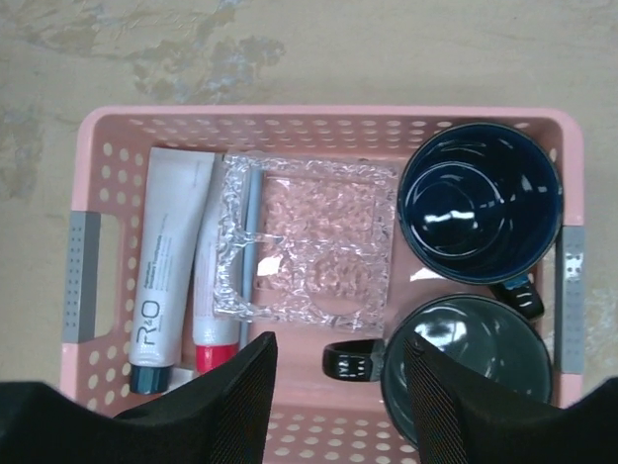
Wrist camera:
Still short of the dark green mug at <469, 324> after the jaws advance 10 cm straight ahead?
No
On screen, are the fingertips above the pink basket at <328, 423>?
Yes.
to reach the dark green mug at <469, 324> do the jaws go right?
Yes
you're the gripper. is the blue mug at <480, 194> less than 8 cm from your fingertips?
No
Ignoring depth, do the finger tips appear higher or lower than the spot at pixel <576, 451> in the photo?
Higher.
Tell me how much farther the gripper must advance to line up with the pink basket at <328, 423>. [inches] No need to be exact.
Approximately 2 in.
